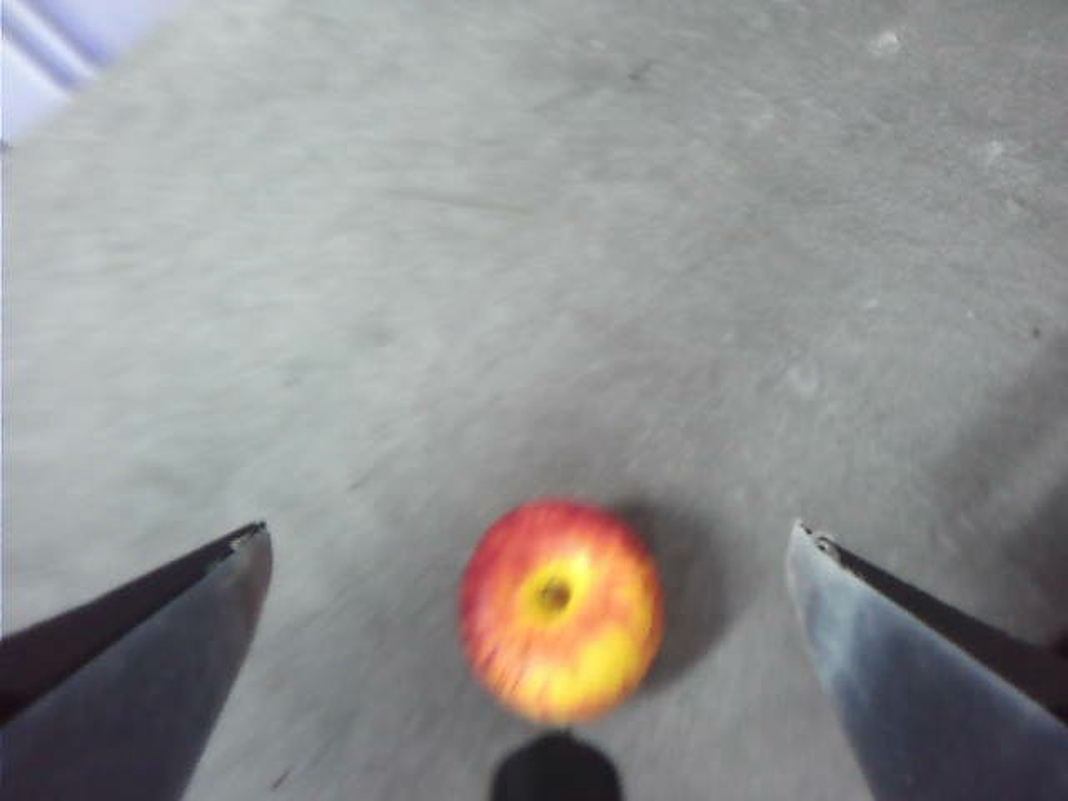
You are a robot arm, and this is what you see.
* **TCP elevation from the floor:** 0.170 m
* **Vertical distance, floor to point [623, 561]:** 0.058 m
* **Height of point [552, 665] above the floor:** 0.060 m
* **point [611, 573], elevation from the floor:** 0.060 m
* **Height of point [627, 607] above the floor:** 0.058 m
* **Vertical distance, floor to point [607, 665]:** 0.056 m
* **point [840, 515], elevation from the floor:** 0.000 m
